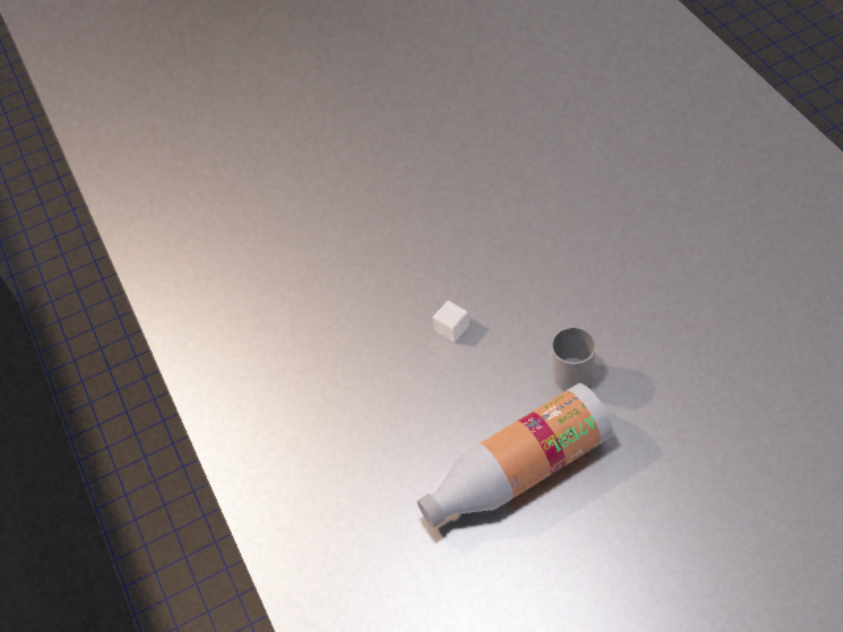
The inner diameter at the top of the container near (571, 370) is 4 centimetres.
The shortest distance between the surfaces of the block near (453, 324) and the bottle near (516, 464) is 14 centimetres.
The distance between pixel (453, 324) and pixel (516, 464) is 20 centimetres.
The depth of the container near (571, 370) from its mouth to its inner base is 5 centimetres.
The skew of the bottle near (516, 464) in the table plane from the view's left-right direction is 32°.
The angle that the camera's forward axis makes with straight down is 36°.
